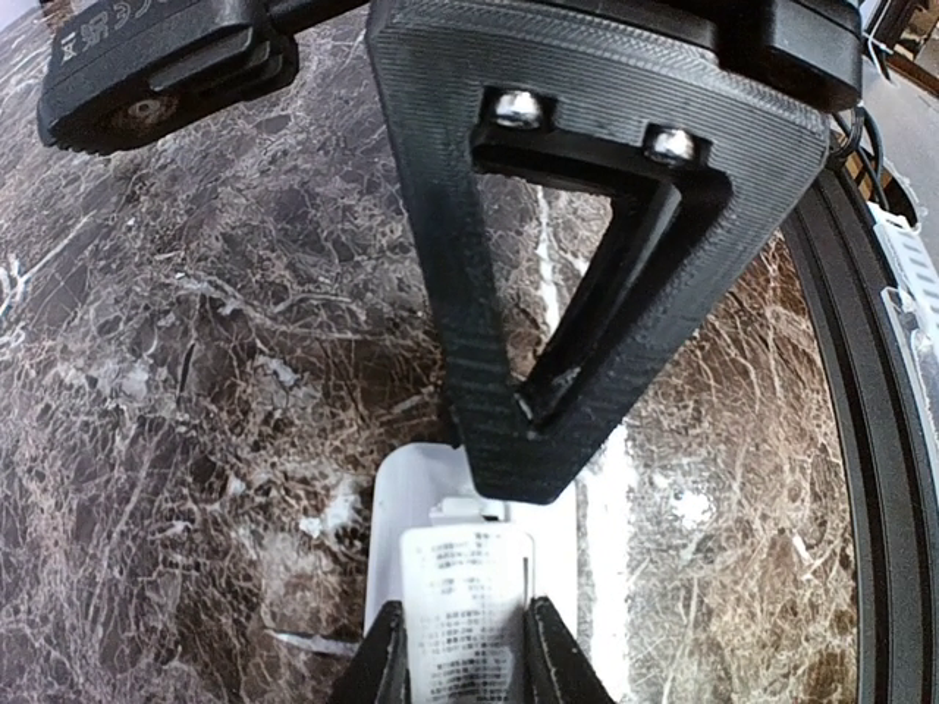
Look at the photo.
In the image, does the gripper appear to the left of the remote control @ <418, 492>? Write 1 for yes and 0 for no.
0
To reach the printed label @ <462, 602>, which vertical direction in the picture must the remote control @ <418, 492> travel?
down
